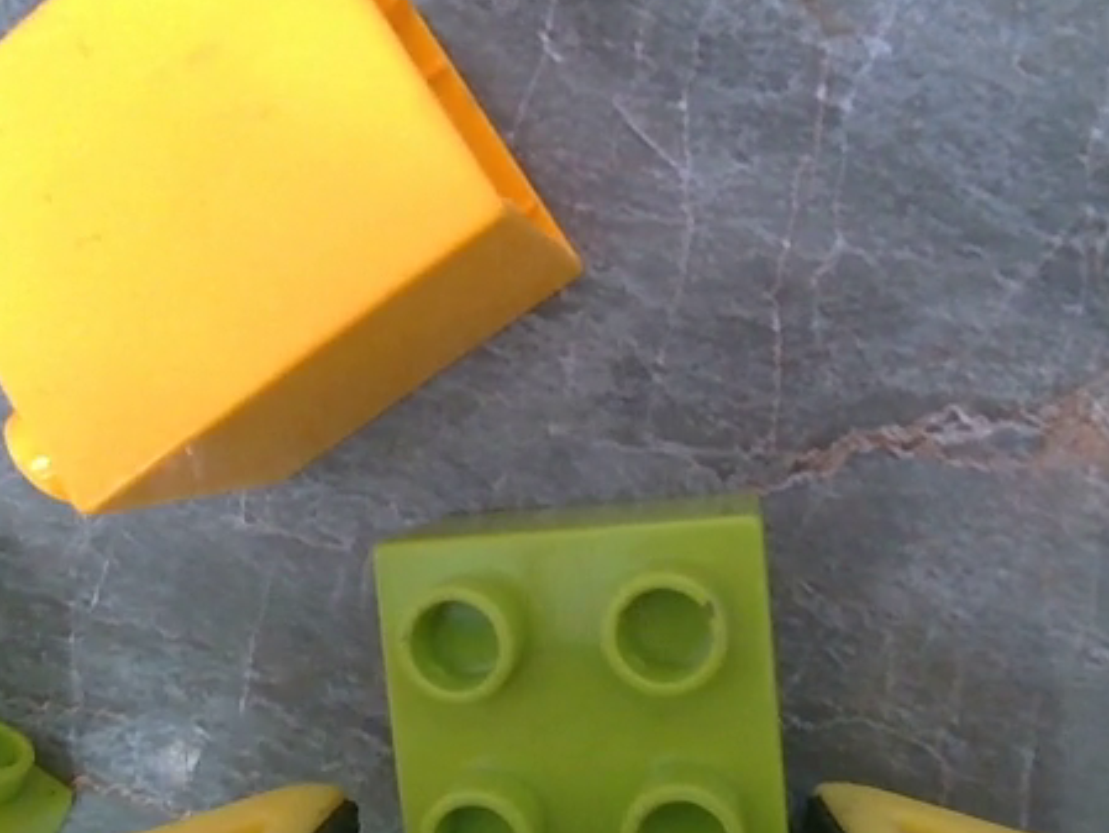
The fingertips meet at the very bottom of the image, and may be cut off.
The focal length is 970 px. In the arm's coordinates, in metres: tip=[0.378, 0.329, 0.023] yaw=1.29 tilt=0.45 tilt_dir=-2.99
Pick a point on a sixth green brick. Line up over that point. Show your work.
Sixth green brick: at (603, 723)
Going straight down, the gripper lands at: (579, 829)
Offset right in the image ~ 0.006 m
Offset up in the image ~ 0.016 m
Image right, in the arm's axes = (cos(yaw), sin(yaw)) = (cos(1.29), sin(1.29)) = (0.277, 0.961)
Image up, in the arm's axes = (-sin(yaw), cos(yaw)) = (-0.961, 0.277)
Move = offset right * image right + offset up * image up = 0.006 * (0.277, 0.961) + 0.016 * (-0.961, 0.277) = (-0.014, 0.010) m
Target = tip + move = (0.378, 0.329) + (-0.014, 0.010) = (0.364, 0.339) m
Distance to move = sqrt((-0.014)**2 + 0.010**2) = 0.017 m
Lined up before the move (within 0.02 m)? 0.017 < 0.02, so yes
